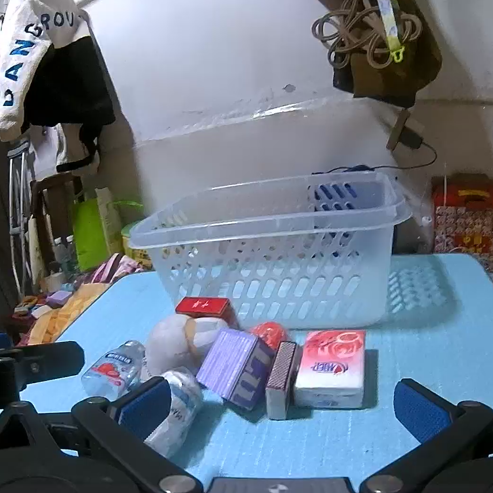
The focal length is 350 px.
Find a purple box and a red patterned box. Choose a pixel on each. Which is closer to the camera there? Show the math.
Purple box: pixel (236, 367), depth ≈ 25.8 cm
Red patterned box: pixel (472, 218), depth ≈ 95.0 cm
Compare the depths: 25.8 < 95.0
Closer to the camera: purple box
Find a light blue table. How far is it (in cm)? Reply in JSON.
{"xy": [439, 341], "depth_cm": 31.3}
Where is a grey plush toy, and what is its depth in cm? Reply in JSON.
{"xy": [174, 346], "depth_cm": 29.1}
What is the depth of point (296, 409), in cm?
27.1
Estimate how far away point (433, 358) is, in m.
0.295
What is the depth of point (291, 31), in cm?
85.0
